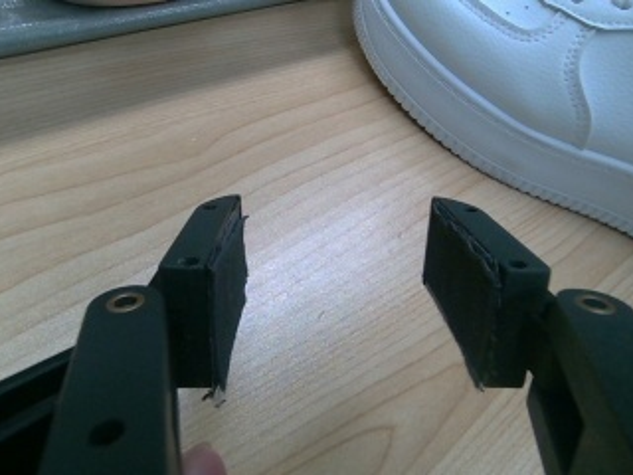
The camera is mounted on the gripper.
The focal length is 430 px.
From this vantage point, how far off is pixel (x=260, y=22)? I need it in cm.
22.3cm

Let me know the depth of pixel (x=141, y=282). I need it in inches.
5.4in

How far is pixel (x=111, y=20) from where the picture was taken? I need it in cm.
18.7cm

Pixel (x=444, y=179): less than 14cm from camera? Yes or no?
no

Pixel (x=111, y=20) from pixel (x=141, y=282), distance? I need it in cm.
12.5cm

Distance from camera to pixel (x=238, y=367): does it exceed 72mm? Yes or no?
yes

